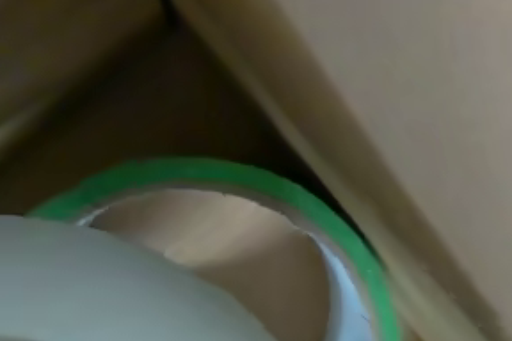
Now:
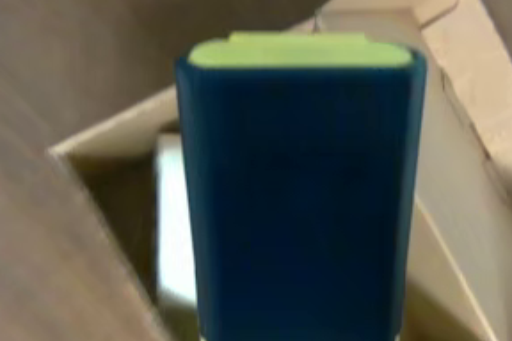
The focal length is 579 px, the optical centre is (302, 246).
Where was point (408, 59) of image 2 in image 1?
moved
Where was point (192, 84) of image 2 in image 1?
moved
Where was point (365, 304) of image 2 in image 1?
moved
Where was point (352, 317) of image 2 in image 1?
moved
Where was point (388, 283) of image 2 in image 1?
moved
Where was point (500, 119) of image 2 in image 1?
out of view
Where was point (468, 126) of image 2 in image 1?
out of view
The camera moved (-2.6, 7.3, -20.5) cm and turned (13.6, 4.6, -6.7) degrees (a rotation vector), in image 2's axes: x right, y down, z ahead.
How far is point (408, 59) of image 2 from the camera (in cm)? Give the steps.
Same point in image 1: it moved, so can't triangulate
Estimated depth ≈ 5.9 cm
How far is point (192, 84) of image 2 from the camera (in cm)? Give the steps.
Same point in image 1: it moved, so can't triangulate
Estimated depth ≈ 5.7 cm
